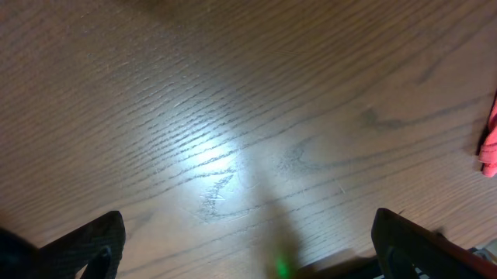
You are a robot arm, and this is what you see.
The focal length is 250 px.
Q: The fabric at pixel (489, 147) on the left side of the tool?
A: no
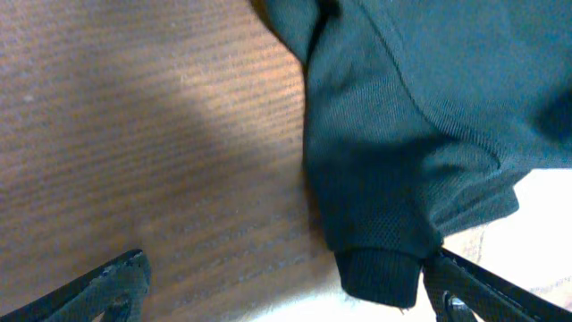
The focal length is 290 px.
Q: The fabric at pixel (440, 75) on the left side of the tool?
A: no
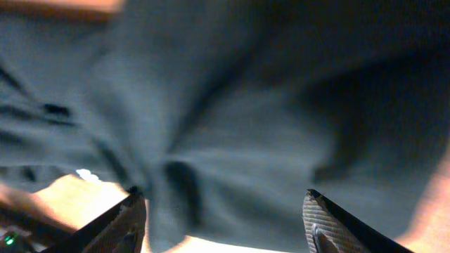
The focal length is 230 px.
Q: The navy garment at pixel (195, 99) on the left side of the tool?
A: yes
